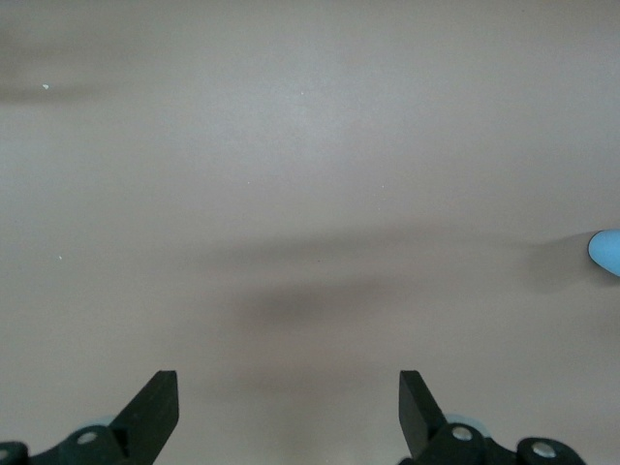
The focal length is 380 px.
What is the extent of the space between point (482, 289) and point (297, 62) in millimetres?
435

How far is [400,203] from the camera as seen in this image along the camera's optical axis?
55.4 cm

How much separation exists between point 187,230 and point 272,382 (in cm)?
28.1

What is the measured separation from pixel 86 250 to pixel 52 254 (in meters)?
0.053

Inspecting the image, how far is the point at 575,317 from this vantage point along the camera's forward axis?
0.593 metres

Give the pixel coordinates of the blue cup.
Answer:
(607,252)

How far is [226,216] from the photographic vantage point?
1.826 ft

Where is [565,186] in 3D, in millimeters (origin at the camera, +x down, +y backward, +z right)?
(-74, -550, 373)

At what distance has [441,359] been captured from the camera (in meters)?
0.605

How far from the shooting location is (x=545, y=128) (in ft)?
1.750

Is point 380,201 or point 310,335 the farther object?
point 310,335

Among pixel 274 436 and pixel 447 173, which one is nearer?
pixel 447 173

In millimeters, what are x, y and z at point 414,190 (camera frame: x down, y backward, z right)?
(-68, -550, 148)

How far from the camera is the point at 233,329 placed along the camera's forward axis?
0.593 m

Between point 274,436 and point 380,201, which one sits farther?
point 274,436

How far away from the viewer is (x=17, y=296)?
1.901 ft

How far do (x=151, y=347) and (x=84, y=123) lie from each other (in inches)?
13.82

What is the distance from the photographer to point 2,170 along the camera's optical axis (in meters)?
0.541
